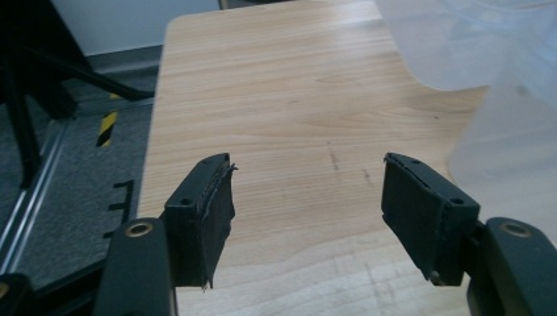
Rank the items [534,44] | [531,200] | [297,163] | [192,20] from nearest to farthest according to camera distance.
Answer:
[534,44]
[531,200]
[297,163]
[192,20]

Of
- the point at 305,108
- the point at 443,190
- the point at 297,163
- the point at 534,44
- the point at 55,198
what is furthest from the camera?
the point at 55,198

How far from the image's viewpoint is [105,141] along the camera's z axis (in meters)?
1.086

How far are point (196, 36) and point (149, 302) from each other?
35.6 cm

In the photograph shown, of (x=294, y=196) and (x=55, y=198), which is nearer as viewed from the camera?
(x=294, y=196)

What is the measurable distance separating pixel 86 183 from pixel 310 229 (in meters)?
1.041

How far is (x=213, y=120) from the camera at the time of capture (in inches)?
10.15

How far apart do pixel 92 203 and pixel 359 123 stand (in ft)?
3.197

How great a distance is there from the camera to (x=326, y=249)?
181 millimetres

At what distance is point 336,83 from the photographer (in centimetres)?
28.0

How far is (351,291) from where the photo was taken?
0.542 feet

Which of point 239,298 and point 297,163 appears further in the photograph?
point 297,163

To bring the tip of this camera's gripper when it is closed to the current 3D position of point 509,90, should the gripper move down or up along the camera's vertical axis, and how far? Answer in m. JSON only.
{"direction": "up", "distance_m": 0.043}

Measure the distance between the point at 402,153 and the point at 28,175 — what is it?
1.229 m

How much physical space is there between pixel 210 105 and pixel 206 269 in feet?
0.705

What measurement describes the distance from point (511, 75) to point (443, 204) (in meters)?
0.120

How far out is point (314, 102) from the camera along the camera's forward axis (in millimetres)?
266

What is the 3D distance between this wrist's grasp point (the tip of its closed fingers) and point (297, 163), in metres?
0.110

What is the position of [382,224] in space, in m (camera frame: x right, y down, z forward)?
(0.069, 0.044, 0.189)

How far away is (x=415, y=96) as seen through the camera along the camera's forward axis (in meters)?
0.262

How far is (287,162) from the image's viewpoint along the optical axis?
224 mm

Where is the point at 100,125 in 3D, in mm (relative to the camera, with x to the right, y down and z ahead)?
(-721, -128, 1143)

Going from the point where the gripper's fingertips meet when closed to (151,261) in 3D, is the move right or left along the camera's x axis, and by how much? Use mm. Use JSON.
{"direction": "left", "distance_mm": 35}

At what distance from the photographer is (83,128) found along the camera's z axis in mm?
1137

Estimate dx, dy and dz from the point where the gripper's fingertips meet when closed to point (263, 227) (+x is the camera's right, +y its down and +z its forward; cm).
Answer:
(-2.0, 3.9, 7.9)

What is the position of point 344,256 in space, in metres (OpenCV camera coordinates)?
(0.041, 0.061, 0.178)

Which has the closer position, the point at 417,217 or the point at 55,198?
the point at 417,217
